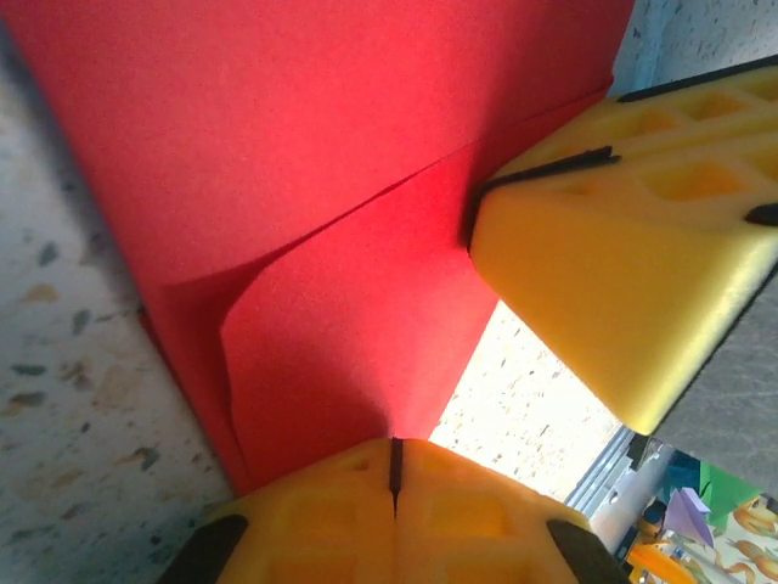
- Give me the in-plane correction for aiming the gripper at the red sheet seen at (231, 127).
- 0.6in to the left and 2.6in up.
